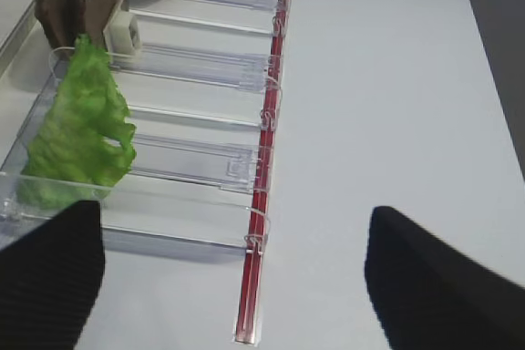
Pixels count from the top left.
Tell the distance of the fingers tips to the red strip at (245, 329). Tell me briefly.

About 0.172 m straight-line.

How far does the TCP still need to travel forward to reach the level of the lettuce at (81, 143)? Tell me briefly.

0.154 m forward.

State the lateral offset of the lettuce at (81, 143) with respect to the gripper tips. Tell me briefly.

About 0.099 m left.

